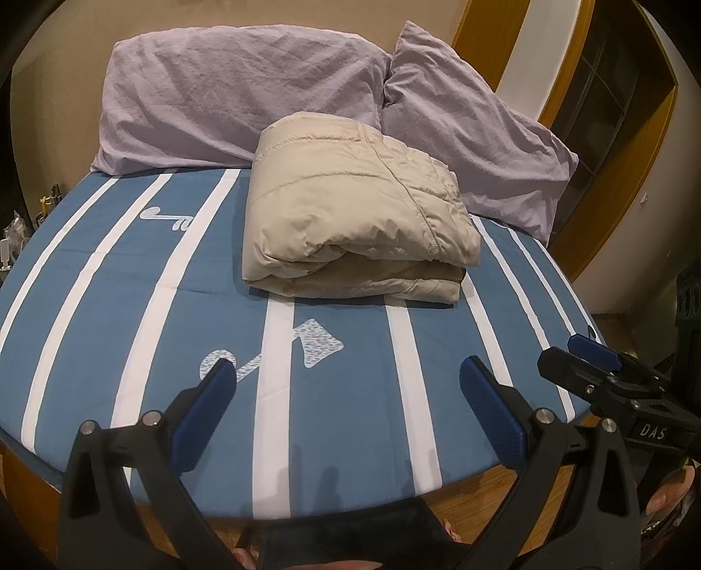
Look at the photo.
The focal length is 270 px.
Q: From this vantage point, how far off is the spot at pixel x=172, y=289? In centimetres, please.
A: 24.9 centimetres.
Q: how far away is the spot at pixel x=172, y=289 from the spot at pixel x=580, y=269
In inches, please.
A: 72.9 inches.
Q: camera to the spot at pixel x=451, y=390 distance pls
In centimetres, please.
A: 25.3 centimetres.
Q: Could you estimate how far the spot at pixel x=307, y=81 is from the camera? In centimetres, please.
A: 38.2 centimetres.
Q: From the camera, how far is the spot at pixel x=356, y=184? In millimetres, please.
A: 271 millimetres.
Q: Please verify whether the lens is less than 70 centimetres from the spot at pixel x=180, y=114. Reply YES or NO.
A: YES.
